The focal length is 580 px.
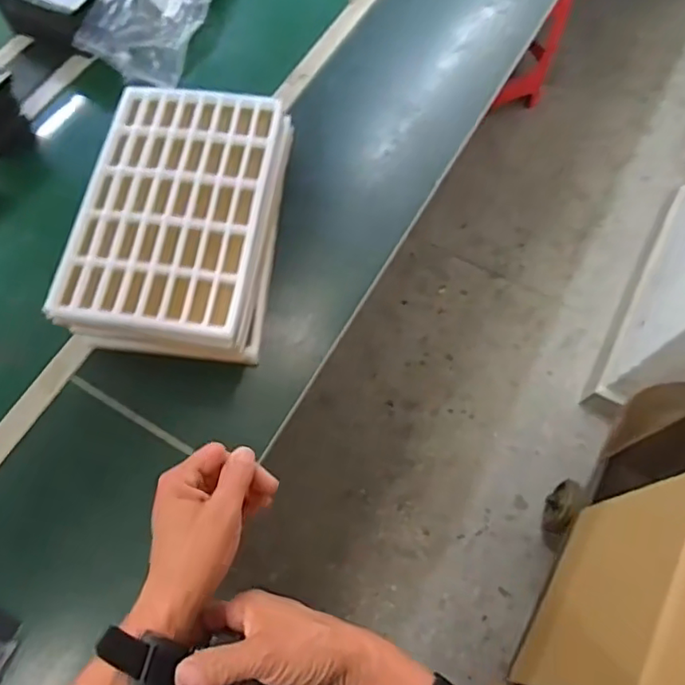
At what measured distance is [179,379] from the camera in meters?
0.79

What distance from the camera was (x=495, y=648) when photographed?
1338mm

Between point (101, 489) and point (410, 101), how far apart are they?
852 millimetres

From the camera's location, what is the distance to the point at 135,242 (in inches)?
29.99

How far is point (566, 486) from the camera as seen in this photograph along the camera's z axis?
1473 mm

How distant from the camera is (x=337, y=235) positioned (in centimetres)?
92.9

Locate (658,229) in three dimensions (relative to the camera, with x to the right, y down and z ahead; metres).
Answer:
(0.850, -0.310, 1.786)

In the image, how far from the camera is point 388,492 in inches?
58.31

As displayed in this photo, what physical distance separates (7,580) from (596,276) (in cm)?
162.3

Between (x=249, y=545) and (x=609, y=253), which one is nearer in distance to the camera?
(x=249, y=545)

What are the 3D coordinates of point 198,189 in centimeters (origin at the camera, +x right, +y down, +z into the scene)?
(-21.2, -21.9, 81.2)

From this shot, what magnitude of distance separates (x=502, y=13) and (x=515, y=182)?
760 millimetres

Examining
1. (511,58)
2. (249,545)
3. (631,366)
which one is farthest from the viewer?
(631,366)

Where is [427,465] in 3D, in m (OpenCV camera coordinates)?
(0.199, 0.317, 1.520)

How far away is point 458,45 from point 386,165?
1.066ft

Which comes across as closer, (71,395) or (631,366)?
(71,395)

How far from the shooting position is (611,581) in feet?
2.81

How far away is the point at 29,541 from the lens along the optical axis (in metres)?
0.68

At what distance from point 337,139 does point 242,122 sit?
0.718 ft

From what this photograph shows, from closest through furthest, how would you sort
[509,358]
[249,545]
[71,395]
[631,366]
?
1. [71,395]
2. [249,545]
3. [631,366]
4. [509,358]

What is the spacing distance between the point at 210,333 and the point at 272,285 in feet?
0.58

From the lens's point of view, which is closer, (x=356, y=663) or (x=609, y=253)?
(x=356, y=663)

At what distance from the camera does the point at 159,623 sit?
0.38m
